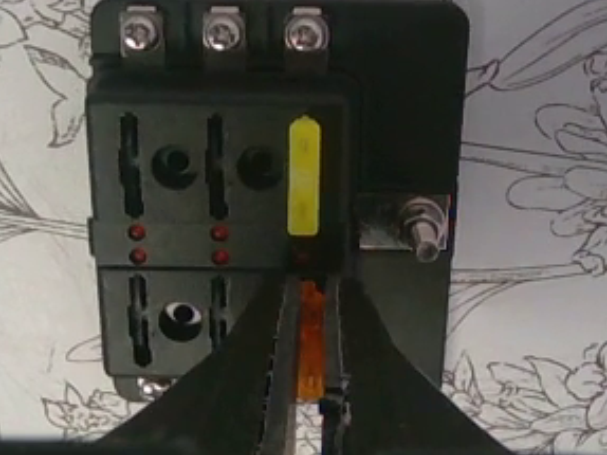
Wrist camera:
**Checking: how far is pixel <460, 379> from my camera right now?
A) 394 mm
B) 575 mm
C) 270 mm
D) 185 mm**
D) 185 mm

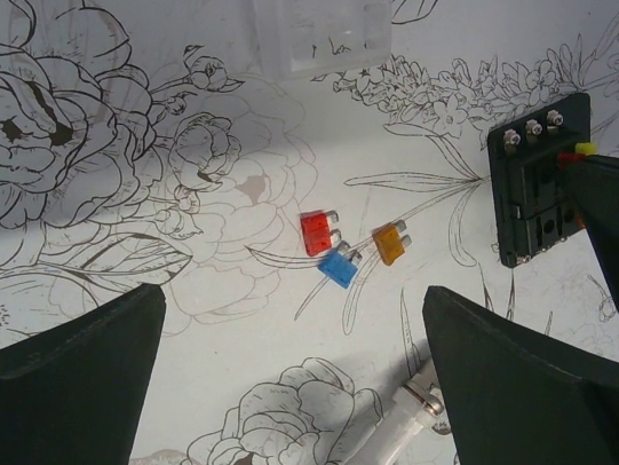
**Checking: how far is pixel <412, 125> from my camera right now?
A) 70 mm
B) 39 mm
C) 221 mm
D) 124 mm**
C) 221 mm

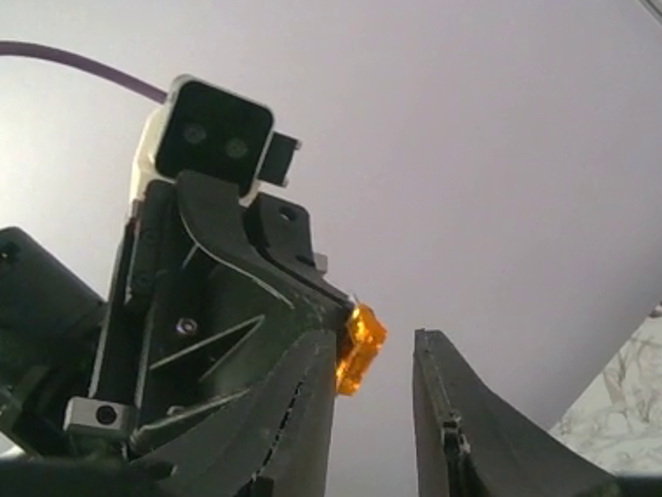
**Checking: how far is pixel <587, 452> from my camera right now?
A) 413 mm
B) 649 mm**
B) 649 mm

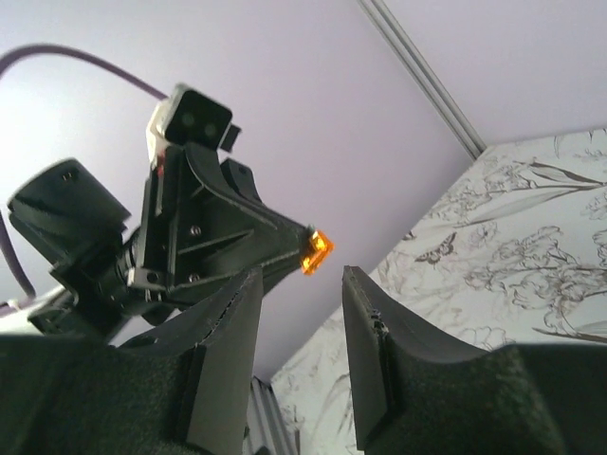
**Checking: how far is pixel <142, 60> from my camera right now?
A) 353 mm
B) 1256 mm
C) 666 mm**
C) 666 mm

